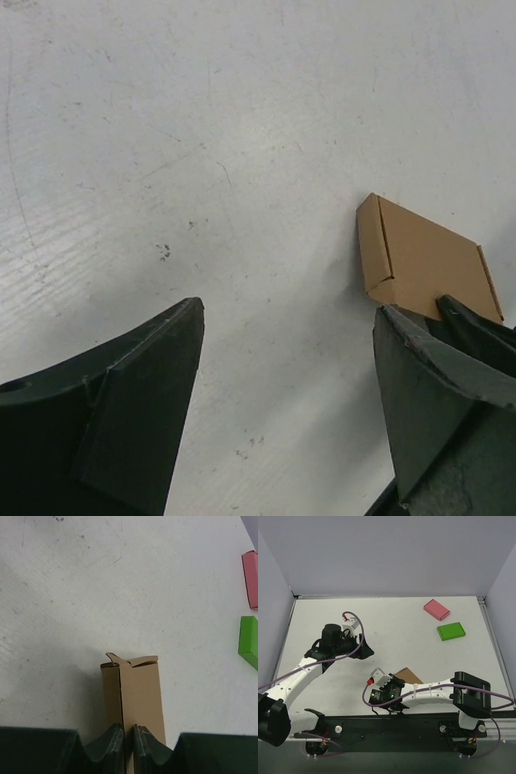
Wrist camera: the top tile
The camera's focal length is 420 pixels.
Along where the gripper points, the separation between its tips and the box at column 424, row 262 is 12.8 cm.
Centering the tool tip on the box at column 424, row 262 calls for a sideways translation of 9.8 cm right.
